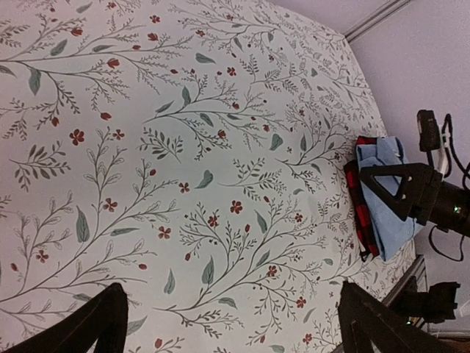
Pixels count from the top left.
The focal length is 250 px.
1. How much space is there between your fingertips and the blue cloth located at x=392, y=232?
(A) 41.7 centimeters
(B) 90.6 centimeters
(C) 19.2 centimeters
A
